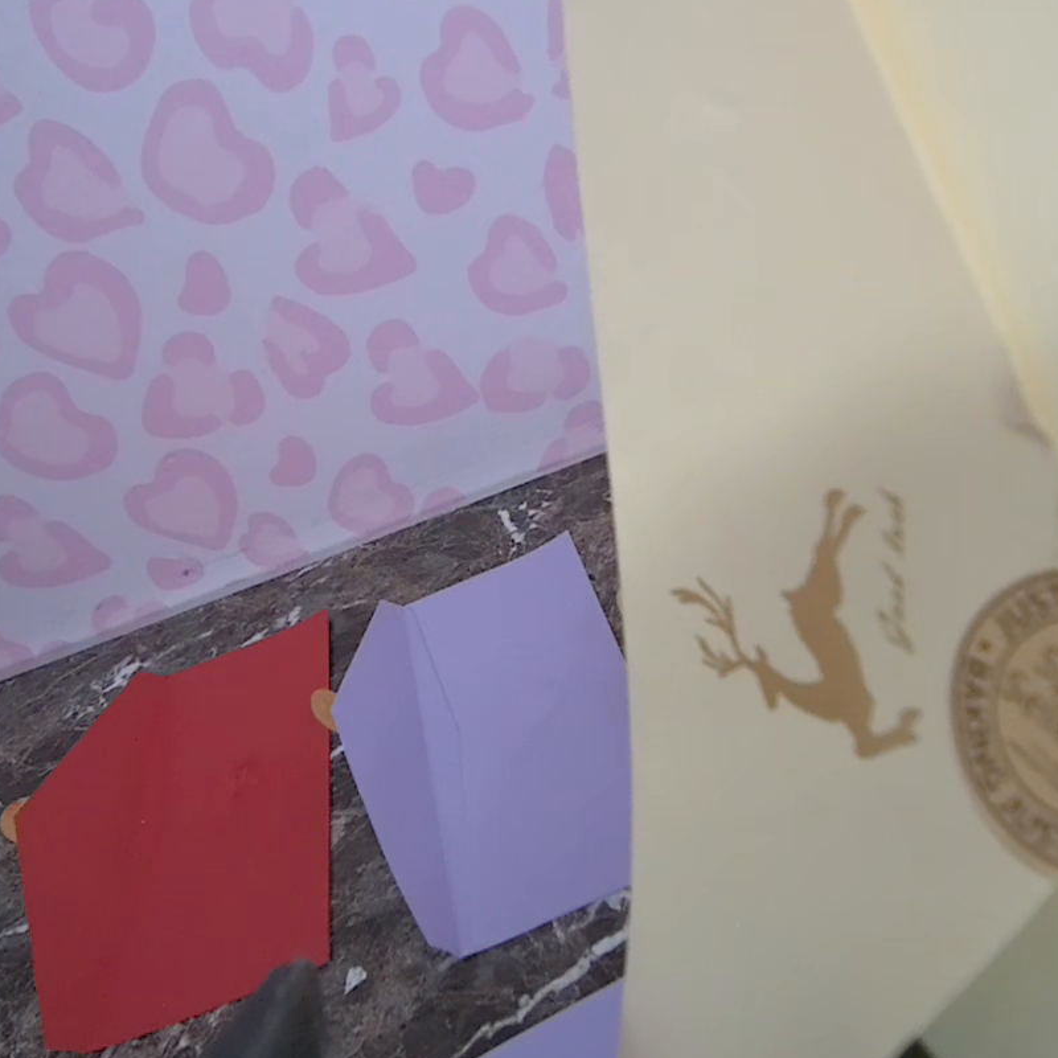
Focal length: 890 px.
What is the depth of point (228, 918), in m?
0.413
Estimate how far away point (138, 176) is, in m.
0.502
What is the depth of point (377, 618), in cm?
51.8
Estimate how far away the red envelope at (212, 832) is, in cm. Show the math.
True span: about 16.0 cm
Endpoints: (19, 834), (329, 831)
Apparent span = sqrt((329 - 19)^2 + (834 - 831)^2) = 310 px
Depth = focal length * true span / apparent span = 890 * 16.0 / 310 = 45.9 cm
